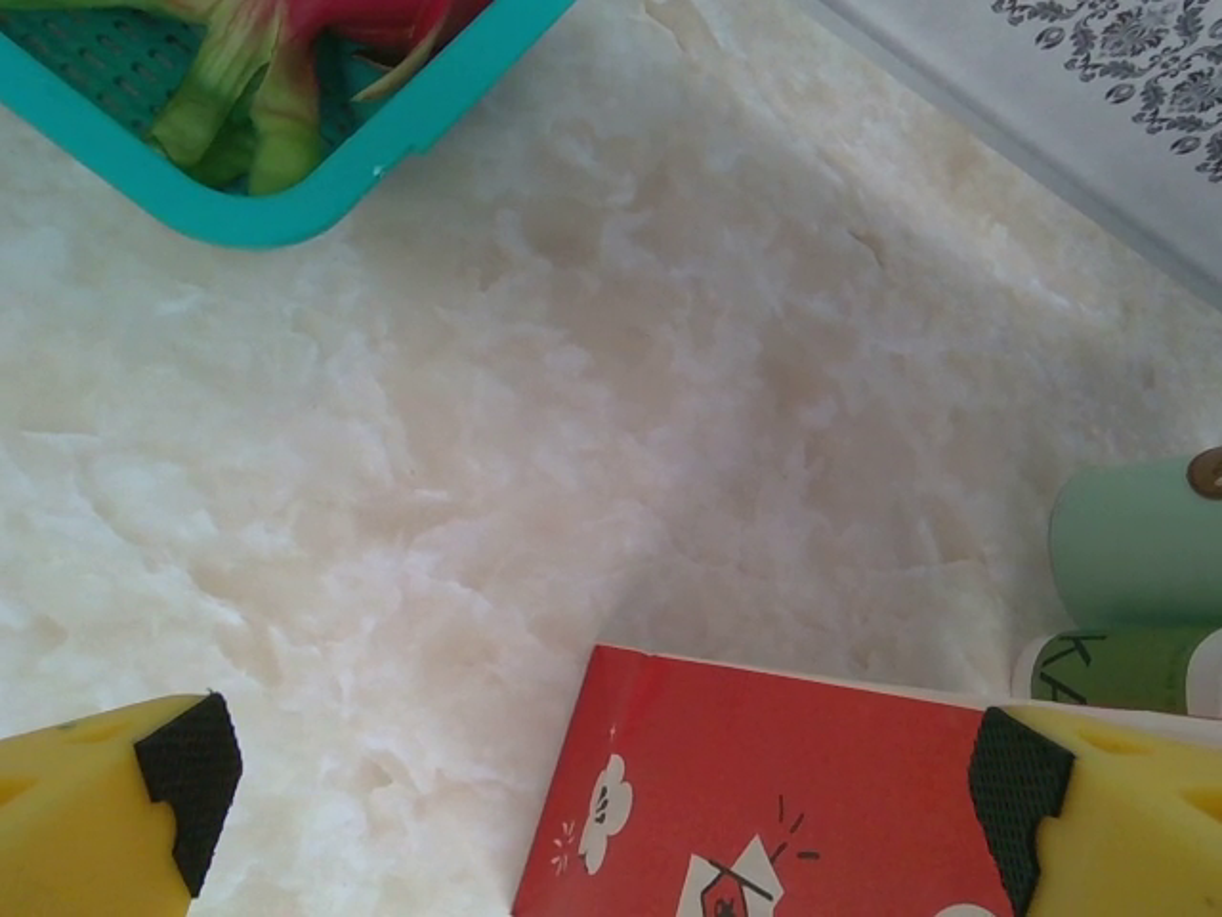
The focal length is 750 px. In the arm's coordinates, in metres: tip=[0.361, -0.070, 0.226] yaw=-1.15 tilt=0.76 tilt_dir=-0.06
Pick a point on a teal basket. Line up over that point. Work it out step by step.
Teal basket: at (90, 77)
Going straight down, the gripper lands at: (379, 656)
Gap right in the image ≈ -0.119 m
Gap up in the image ≈ 0.210 m
Image right, in the arm's axes = (cos(yaw), sin(yaw)) = (cos(-1.15), sin(-1.15)) = (0.408, -0.913)
Image up, in the arm's axes = (-sin(yaw), cos(yaw)) = (0.913, 0.408)
Move = gap right · image right + gap up · image up = -0.119 · (0.408, -0.913) + 0.210 · (0.913, 0.408) = (0.143, 0.194) m
New position = tip + move = (0.361, -0.070) + (0.143, 0.194) = (0.504, 0.124) m
Distance to move = √(0.143² + 0.194²) = 0.241 m
Lined up before moving (within 0.02 m)? 0.241 ≥ 0.02, so no
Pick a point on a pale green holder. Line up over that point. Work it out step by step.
Pale green holder: at (1135, 533)
Going straight down, the gripper lands at: (379, 656)
Gap right in the image ≈ 0.363 m
Gap up in the image ≈ 0.058 m
Image right, in the arm's axes = (cos(yaw), sin(yaw)) = (cos(-1.15), sin(-1.15)) = (0.408, -0.913)
Image up, in the arm's axes = (-sin(yaw), cos(yaw)) = (0.913, 0.408)
Move = gap right · image right + gap up · image up = 0.363 · (0.408, -0.913) + 0.058 · (0.913, 0.408) = (0.201, -0.308) m
New position = tip + move = (0.361, -0.070) + (0.201, -0.308) = (0.562, -0.378) m
Distance to move = √(0.201² + (-0.308)²) = 0.368 m
Lined up before moving (within 0.02 m)? 0.368 ≥ 0.02, so no
